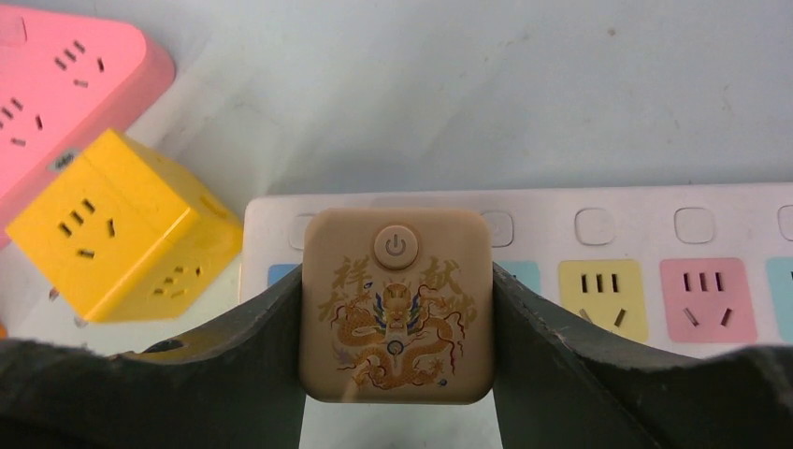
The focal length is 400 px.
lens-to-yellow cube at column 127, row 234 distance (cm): 15.6
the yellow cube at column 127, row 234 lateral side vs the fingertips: left
